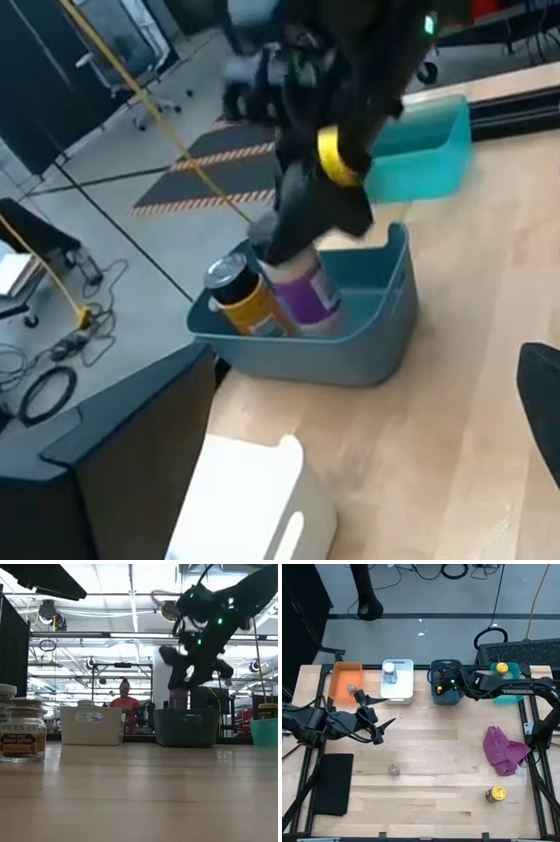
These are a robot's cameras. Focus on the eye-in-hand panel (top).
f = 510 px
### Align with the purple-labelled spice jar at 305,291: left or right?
left

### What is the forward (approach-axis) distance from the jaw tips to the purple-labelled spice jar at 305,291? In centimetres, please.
28.2

